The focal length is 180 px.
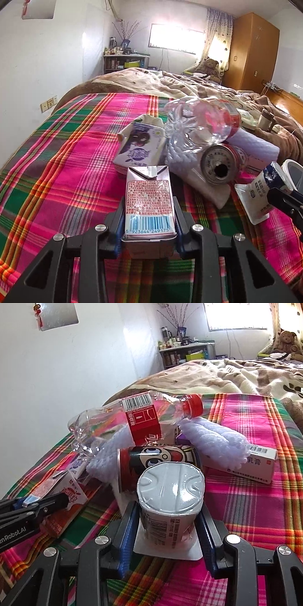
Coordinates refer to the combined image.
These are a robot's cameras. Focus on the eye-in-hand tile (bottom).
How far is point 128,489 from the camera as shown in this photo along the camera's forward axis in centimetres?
17.1

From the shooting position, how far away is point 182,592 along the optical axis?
0.106m

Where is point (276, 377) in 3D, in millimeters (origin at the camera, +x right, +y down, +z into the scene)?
(569, -368, 615)

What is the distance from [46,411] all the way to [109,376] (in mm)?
734

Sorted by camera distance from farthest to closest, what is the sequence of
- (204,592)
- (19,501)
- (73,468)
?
(73,468) → (19,501) → (204,592)

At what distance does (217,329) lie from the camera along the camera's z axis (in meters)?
2.016

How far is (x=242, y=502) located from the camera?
0.538ft

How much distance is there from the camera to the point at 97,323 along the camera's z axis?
4.325 feet

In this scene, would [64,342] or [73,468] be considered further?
[64,342]

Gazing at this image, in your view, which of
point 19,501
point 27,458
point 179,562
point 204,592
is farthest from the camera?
point 27,458

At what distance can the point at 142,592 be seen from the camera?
11.3 cm

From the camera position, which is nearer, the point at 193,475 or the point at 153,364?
the point at 193,475

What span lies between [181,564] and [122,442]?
13.8cm

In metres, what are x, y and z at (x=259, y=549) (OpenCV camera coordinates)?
(0.052, 0.046, 0.066)

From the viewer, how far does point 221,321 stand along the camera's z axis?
6.264ft

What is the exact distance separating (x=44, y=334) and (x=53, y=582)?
5.069ft

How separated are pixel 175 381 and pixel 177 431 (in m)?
0.709

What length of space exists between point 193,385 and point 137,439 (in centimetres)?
70.0

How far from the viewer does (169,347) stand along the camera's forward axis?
2219mm

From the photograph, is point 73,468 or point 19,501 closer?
point 19,501

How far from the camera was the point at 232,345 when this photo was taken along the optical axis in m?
2.051

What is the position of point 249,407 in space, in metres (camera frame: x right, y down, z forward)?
(0.219, -0.109, 0.347)

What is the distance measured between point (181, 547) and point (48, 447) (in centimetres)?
134.3
